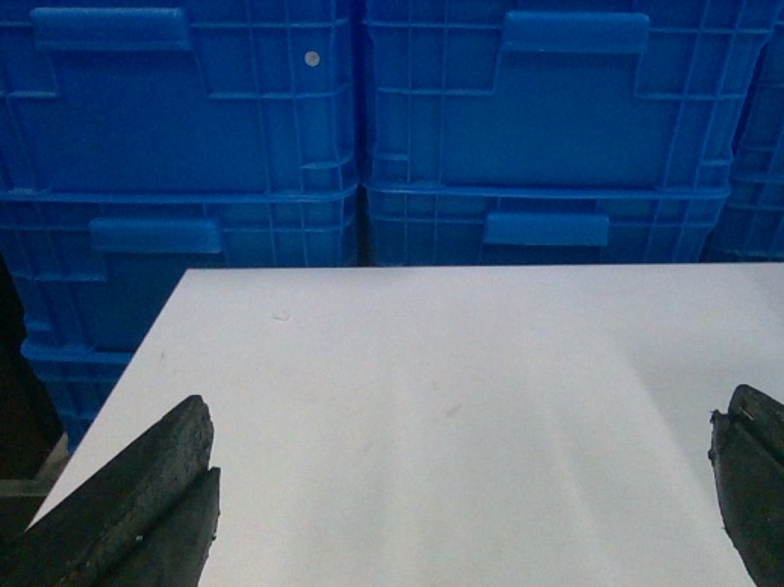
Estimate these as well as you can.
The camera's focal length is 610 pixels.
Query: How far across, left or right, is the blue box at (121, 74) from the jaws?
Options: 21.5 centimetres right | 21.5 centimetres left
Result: 21.5 centimetres left
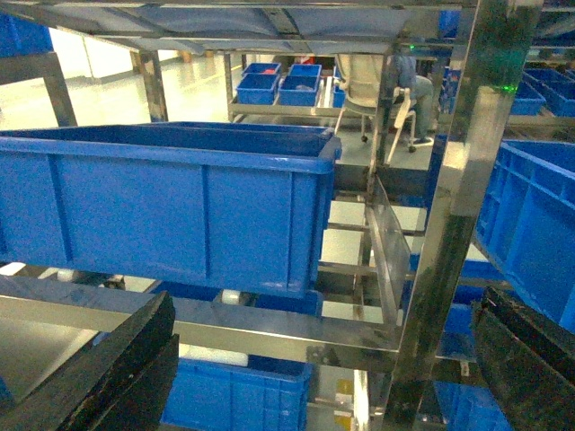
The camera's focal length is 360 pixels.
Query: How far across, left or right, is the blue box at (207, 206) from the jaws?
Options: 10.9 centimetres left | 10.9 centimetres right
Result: 10.9 centimetres left
